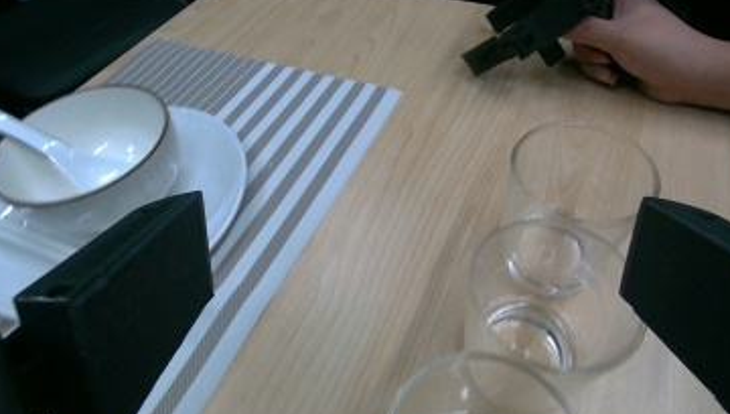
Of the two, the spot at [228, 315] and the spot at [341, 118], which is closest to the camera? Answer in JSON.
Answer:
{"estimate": "spot at [228, 315]"}
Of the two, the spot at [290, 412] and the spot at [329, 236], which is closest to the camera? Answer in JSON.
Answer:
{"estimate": "spot at [290, 412]"}
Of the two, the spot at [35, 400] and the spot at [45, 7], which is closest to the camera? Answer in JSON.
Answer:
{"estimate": "spot at [35, 400]"}
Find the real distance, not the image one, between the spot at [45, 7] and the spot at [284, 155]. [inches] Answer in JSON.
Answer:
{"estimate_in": 38.8}
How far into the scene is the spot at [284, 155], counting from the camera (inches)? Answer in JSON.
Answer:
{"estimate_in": 14.8}
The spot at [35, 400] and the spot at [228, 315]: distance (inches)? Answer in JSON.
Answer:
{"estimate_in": 9.4}
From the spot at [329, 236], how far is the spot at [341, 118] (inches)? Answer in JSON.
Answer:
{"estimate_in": 5.0}
